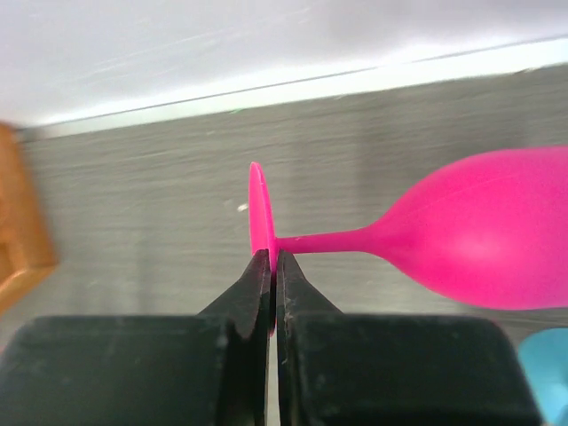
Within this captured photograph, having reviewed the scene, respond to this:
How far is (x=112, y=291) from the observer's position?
454 millimetres

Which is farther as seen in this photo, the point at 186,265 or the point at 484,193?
the point at 186,265

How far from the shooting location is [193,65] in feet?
1.103

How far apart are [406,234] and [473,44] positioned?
0.223 m

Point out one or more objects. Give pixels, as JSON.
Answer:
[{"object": "pink wine glass", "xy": [478, 235]}]

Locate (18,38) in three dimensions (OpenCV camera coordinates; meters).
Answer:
(-0.226, -0.155, 0.299)

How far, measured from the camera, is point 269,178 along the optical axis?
0.363 m

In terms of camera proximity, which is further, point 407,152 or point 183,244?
point 183,244

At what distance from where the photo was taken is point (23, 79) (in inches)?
14.90

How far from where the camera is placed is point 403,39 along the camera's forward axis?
280mm

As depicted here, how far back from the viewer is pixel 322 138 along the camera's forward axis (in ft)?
1.116

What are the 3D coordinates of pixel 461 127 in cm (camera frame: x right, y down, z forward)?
(15.3, -7.5, 29.0)

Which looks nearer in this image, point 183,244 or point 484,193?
point 484,193

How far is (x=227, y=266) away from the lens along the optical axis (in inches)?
15.01

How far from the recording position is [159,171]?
1.397 ft

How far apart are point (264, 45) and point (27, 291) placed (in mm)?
510

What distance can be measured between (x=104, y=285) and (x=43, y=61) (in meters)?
0.273

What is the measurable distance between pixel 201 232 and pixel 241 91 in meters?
0.163
